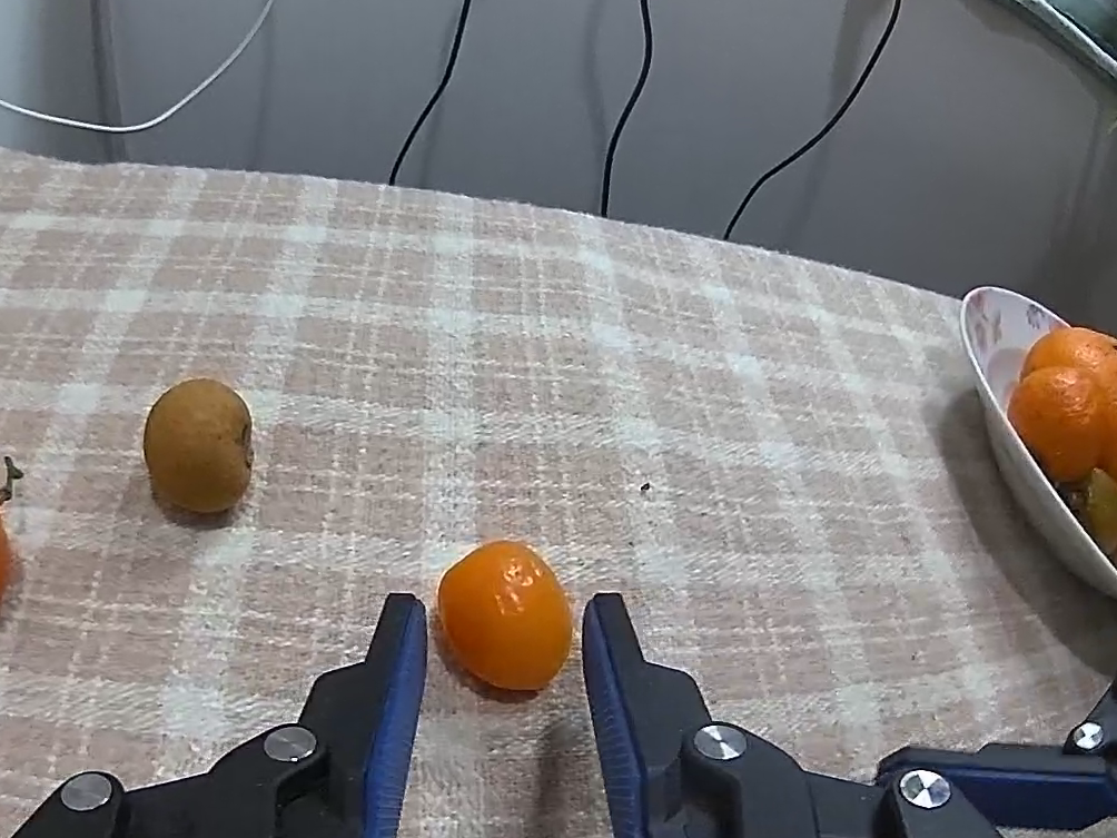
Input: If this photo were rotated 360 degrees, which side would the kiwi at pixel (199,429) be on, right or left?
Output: left
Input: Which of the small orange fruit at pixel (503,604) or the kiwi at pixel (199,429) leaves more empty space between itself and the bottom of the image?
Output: the kiwi
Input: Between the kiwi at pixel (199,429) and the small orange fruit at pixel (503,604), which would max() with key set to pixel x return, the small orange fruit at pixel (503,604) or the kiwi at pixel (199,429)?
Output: the small orange fruit
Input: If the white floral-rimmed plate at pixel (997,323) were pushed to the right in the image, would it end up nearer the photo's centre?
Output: no
